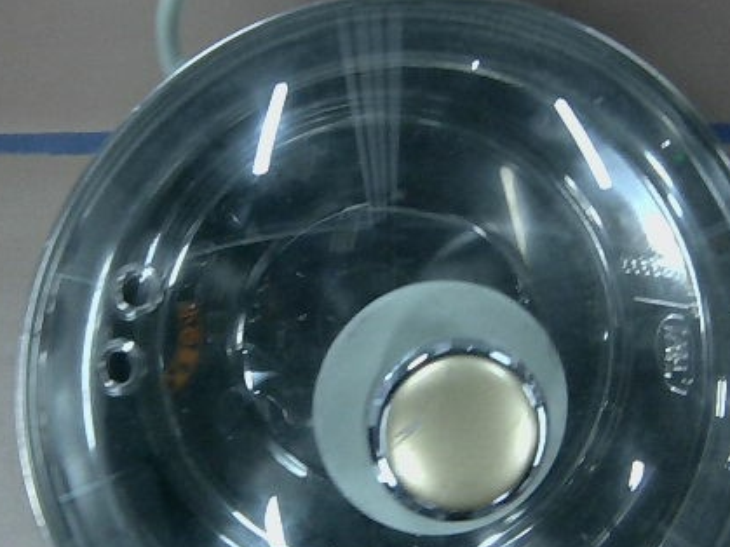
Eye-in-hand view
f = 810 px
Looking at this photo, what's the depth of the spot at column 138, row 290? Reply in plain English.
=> Looking through the camera, the spot at column 138, row 290 is about 25.8 cm away.
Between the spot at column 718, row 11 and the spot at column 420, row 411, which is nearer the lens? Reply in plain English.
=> In this photo, of the spot at column 420, row 411 and the spot at column 718, row 11, the one closer to the camera is the spot at column 420, row 411.
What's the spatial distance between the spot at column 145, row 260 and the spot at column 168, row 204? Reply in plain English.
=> The spot at column 145, row 260 and the spot at column 168, row 204 sit about 1.9 cm from each other.
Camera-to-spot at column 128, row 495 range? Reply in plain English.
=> The estimated depth of the spot at column 128, row 495 from the camera is 25.7 cm.
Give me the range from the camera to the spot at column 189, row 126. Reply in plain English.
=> The spot at column 189, row 126 lies at roughly 24.9 cm from the camera.
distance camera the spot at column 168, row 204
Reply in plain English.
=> The camera is separated from the spot at column 168, row 204 by 25.7 cm.
